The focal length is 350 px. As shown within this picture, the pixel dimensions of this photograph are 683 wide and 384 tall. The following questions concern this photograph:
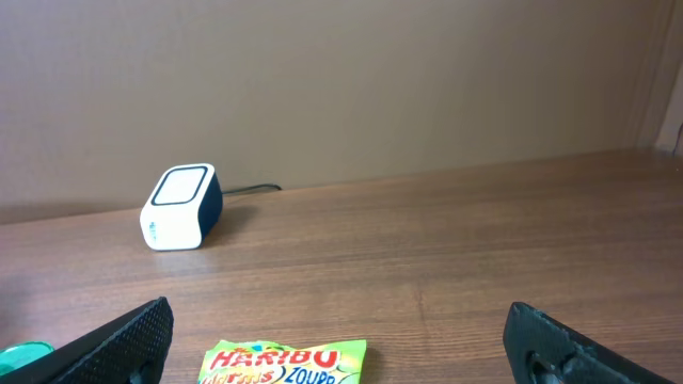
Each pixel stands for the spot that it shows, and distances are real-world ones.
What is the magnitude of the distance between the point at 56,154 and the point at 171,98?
0.253 m

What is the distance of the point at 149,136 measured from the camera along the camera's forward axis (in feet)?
1.995

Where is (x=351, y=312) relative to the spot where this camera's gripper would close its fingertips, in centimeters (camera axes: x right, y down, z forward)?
(1.3, 8.6, 25.0)

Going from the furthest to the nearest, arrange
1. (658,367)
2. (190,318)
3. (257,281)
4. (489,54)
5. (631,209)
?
(489,54)
(631,209)
(257,281)
(190,318)
(658,367)

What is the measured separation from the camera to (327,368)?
0.838 feet

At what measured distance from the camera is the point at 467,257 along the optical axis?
39.8 centimetres

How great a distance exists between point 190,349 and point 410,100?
47.0cm

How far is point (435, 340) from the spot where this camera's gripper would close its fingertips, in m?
0.244

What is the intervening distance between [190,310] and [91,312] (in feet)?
0.410

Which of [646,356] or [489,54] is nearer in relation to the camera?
[646,356]

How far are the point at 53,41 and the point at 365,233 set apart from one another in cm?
57.0

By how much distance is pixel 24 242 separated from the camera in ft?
1.918

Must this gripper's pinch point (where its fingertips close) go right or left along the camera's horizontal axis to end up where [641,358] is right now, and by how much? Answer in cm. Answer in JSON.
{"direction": "right", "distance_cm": 23.3}

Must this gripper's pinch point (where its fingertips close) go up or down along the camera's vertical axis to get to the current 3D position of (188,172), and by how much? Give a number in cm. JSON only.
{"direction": "up", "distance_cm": 6.4}

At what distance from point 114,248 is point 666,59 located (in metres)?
0.914

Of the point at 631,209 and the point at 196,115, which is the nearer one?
the point at 631,209

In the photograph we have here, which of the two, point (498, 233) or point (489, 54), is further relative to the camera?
point (489, 54)

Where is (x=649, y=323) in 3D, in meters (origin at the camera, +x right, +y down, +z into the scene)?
(0.263, 0.113, 0.290)

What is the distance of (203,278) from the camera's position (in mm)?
427

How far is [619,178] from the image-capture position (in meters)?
0.521

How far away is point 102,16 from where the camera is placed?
0.524m

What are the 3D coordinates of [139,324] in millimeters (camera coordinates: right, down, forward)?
(-46, 31, 79)

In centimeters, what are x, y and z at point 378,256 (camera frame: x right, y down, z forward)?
(4.9, 8.0, 42.2)

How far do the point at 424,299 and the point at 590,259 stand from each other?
0.190 metres

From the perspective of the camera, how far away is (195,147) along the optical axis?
61.8cm

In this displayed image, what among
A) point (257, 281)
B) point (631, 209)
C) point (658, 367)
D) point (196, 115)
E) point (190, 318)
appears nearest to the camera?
point (658, 367)

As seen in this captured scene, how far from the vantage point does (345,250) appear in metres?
0.445
